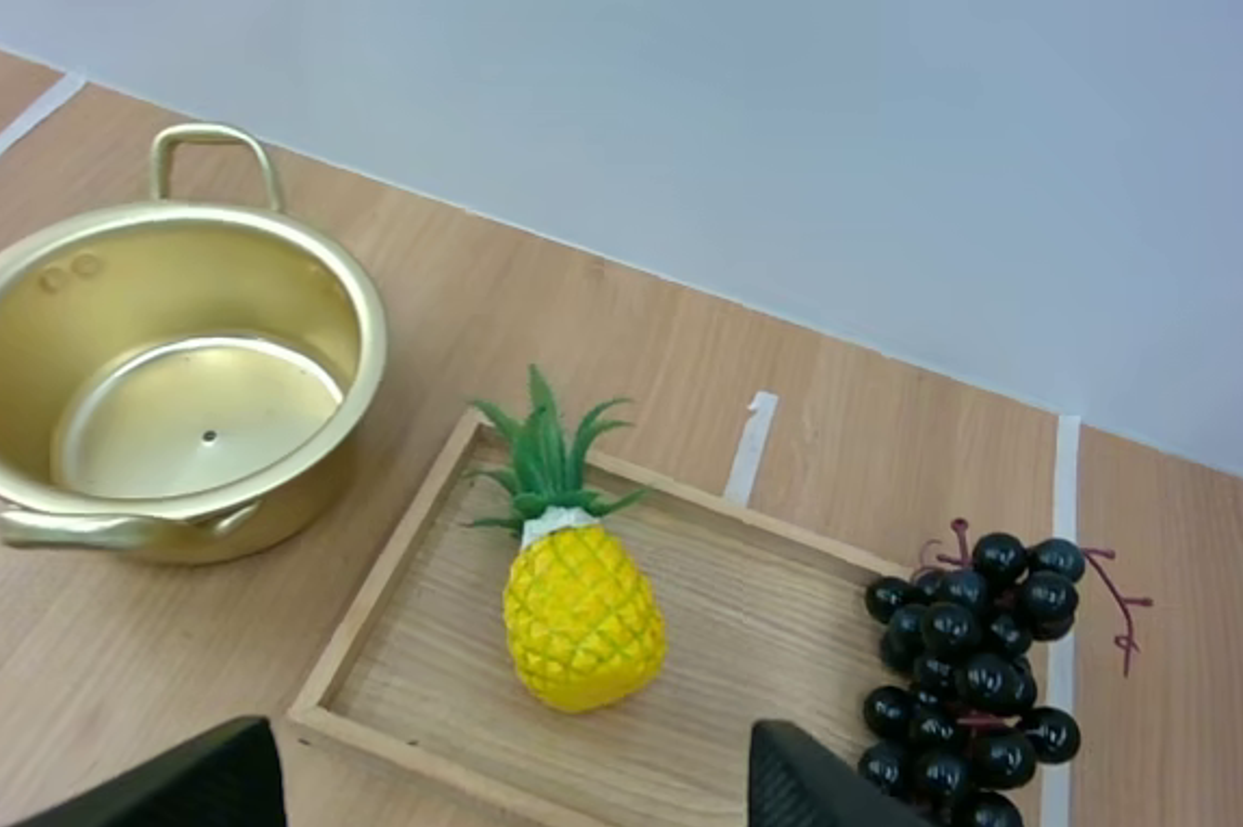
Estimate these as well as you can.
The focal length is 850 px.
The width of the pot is 16.0 centimeters.
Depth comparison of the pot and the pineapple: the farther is the pot.
